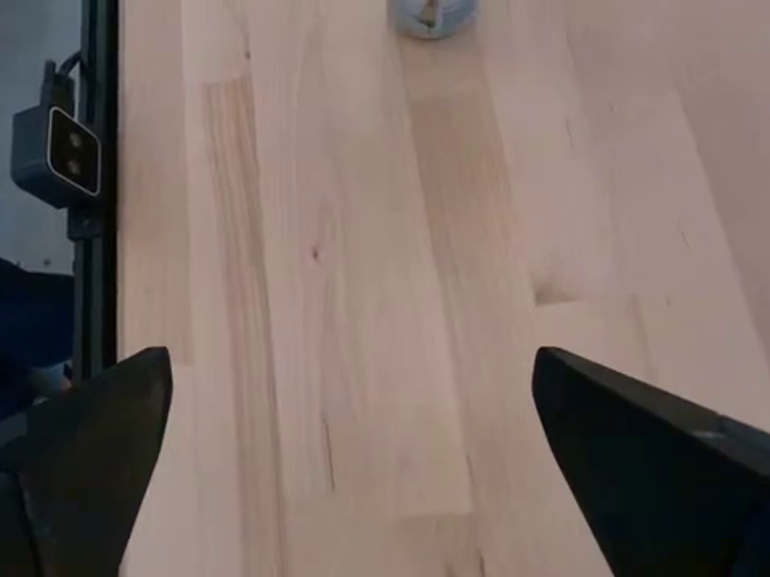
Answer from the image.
Compute the distance along the gripper's forward axis from the finger tips to the canned beverage. [inches]
10.0 inches
Left/right offset of the canned beverage with respect to the end effector (inches)?
2.4 inches right
In the gripper's own coordinates, how far up or down is the canned beverage from its approach axis (inches)?
3.7 inches up
